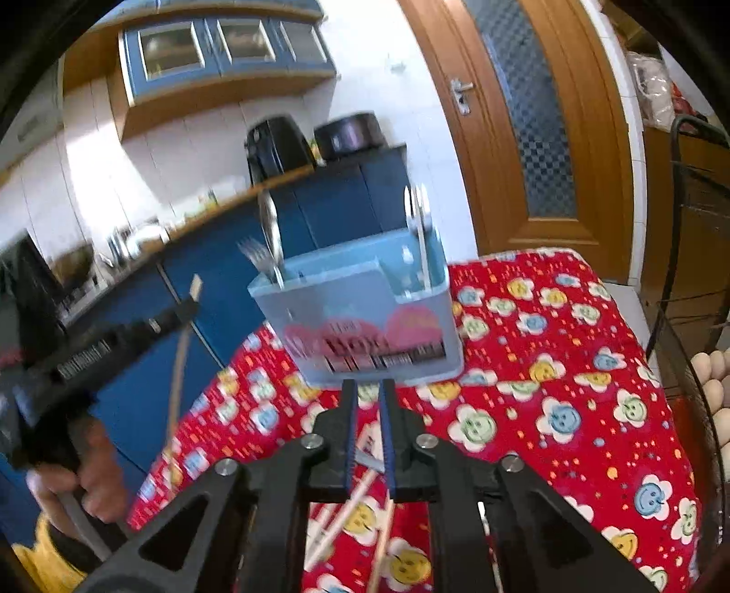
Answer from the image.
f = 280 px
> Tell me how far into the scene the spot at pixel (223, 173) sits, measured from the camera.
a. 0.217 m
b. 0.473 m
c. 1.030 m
c
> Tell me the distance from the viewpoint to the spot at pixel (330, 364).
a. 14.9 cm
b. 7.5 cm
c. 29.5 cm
c
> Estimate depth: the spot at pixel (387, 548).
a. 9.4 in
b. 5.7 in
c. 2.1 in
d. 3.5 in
b
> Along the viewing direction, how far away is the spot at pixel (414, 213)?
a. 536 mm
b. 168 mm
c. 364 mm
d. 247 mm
d
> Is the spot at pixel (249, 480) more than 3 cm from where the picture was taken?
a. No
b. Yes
b
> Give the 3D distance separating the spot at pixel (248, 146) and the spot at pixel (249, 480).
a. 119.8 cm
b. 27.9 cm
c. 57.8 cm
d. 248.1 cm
a
